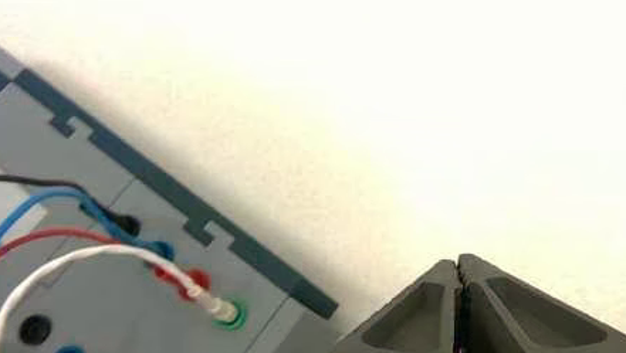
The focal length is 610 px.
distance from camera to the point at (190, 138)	41.6 centimeters.
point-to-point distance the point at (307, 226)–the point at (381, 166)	5.8 centimeters.
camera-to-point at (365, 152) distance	37.9 centimeters.
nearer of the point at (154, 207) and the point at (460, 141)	The point at (154, 207).
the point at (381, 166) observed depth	37.3 centimeters.
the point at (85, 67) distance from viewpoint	46.0 centimeters.
